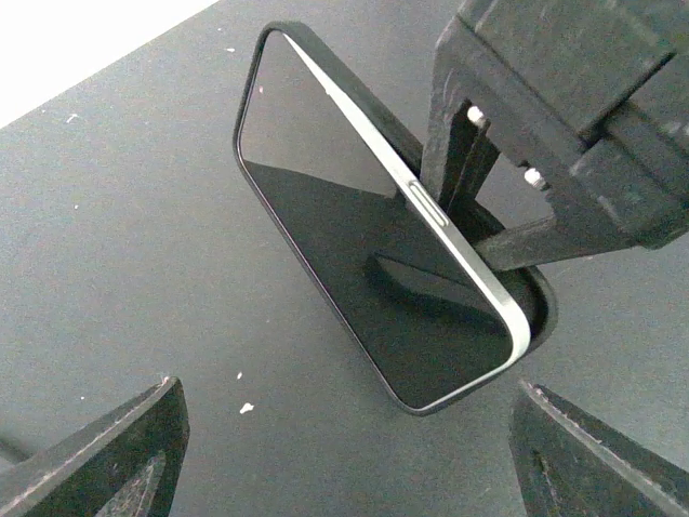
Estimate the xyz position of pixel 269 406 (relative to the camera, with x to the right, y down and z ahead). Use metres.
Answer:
(-0.035, 0.070, 0.201)

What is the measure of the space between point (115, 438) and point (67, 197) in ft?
1.15

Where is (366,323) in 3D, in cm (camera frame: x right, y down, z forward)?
(0.9, 2.7, 17.4)

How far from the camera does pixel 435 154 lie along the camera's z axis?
0.406 feet

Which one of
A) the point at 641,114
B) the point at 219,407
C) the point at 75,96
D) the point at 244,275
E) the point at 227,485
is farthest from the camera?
the point at 75,96

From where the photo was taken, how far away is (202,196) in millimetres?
308

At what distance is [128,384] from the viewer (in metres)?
0.23

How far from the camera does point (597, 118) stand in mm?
68

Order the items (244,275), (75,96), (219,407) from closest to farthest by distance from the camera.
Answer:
(219,407) → (244,275) → (75,96)

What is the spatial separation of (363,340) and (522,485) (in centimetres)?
9.8

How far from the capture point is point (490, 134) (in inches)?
4.11

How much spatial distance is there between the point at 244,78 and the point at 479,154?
332 millimetres

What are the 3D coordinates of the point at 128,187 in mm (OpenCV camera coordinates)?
(-172, -56, 337)

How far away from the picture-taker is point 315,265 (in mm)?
191

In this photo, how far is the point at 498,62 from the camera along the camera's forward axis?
0.09 m

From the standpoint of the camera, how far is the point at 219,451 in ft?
0.64

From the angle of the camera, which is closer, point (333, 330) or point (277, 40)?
point (277, 40)

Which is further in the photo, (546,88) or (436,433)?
(436,433)

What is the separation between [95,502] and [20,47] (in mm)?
552

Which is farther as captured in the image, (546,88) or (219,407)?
(219,407)

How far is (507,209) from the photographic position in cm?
23.7

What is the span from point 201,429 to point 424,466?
0.345 feet

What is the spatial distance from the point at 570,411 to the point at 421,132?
9.64 inches
